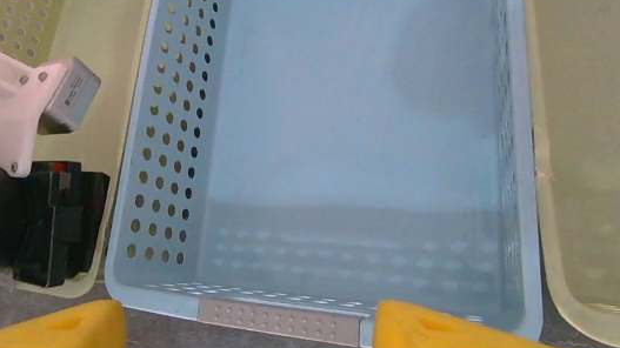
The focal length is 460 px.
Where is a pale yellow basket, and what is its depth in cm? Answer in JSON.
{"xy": [51, 2], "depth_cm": 46.3}
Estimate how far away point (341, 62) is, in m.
0.318
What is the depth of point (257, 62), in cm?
35.0
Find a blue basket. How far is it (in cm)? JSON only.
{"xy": [328, 161], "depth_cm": 30.2}
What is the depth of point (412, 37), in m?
0.301
